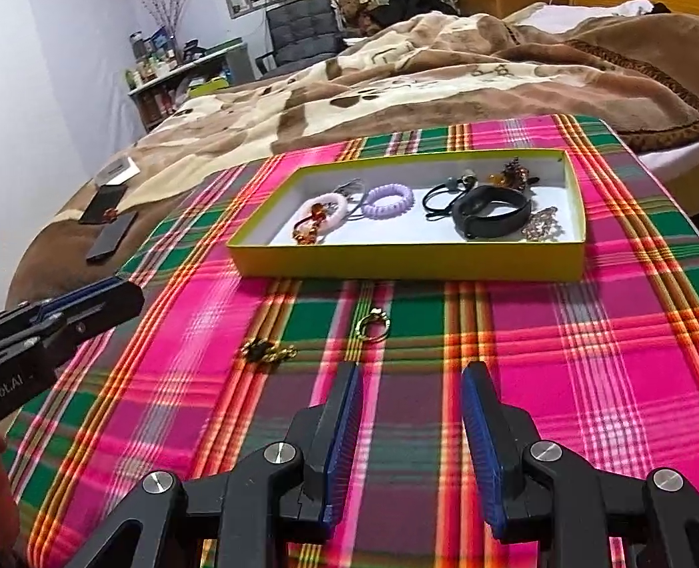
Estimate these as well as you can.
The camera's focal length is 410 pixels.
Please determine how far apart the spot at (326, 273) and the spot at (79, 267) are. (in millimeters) That's roughly 615 millimeters.
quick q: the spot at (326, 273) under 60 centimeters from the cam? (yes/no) yes
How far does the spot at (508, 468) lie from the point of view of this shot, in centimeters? Maybe 7 centimeters.
